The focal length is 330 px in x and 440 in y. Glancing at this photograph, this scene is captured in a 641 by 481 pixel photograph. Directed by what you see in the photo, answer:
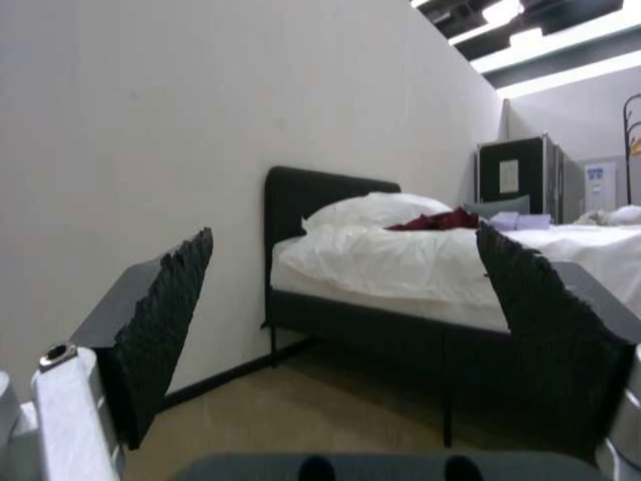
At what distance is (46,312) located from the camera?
997 millimetres

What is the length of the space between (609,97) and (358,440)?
4343 mm

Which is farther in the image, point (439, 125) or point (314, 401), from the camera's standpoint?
point (439, 125)

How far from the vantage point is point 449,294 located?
3.284 feet

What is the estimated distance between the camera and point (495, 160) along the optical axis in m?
3.655

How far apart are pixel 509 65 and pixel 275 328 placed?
5860 millimetres

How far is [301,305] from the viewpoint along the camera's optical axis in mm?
1470

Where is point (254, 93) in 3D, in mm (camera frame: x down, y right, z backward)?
(-517, -314, -1531)

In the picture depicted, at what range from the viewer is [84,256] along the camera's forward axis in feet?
3.494

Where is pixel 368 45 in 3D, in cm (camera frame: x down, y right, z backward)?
(-98.4, 31.7, -218.7)

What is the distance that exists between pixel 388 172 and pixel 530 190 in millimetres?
1985

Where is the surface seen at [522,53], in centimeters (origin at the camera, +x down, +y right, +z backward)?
(-236.3, 339.4, -544.0)

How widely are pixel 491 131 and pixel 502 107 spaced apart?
555mm

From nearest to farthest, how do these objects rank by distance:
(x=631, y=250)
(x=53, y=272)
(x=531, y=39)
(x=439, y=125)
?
(x=631, y=250) < (x=53, y=272) < (x=439, y=125) < (x=531, y=39)

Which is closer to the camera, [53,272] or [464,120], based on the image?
[53,272]

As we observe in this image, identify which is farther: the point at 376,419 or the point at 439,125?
the point at 439,125

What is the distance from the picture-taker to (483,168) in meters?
3.753

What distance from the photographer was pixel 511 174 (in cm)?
353.5

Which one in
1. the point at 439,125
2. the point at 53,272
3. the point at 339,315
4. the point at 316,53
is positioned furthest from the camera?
the point at 439,125

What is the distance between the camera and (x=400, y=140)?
2548 mm

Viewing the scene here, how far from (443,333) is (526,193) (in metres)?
3.075

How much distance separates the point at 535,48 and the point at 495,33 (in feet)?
2.260

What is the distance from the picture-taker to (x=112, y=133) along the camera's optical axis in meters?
1.110
